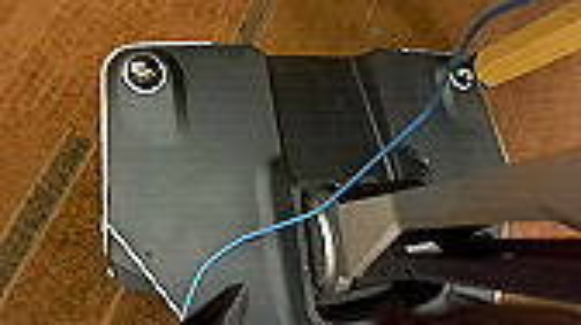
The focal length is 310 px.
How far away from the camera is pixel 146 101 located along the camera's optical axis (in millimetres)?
413

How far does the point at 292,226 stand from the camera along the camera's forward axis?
0.386 metres

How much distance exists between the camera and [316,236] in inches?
14.59

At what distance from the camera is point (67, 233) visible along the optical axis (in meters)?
0.612

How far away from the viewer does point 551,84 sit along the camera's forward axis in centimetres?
107.5

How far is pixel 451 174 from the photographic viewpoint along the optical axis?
52.6cm

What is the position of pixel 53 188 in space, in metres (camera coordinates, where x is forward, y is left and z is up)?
(0.617, 0.467, -0.051)

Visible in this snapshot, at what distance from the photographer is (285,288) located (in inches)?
14.85

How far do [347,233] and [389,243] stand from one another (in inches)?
1.92

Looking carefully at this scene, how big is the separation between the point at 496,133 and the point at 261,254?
0.497 meters

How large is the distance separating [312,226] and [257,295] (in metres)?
0.106

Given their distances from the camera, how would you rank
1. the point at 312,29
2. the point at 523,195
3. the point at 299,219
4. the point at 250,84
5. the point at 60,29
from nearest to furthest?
the point at 523,195
the point at 299,219
the point at 250,84
the point at 60,29
the point at 312,29

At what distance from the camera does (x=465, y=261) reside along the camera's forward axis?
9.94 inches

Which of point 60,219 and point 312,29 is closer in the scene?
point 60,219

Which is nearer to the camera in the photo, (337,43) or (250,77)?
(250,77)

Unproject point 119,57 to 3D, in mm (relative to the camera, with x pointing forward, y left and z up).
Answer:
(420, 229, 142)

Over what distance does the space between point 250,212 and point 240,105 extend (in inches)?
6.01

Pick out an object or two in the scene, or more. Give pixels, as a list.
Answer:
- thin blue cable (375,160)
